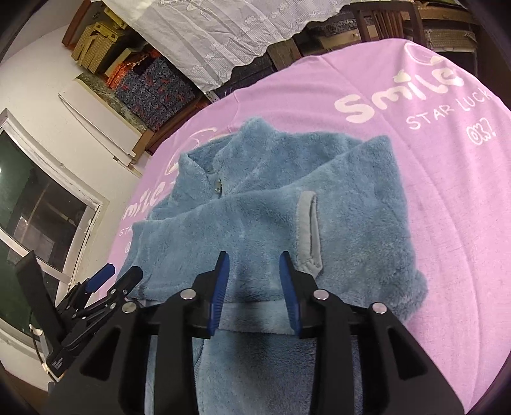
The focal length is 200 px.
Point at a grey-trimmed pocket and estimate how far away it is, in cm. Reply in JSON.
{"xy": [308, 233], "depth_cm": 12.9}
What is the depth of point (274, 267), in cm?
13.2
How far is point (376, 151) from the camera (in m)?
0.134
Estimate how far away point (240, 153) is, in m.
0.226
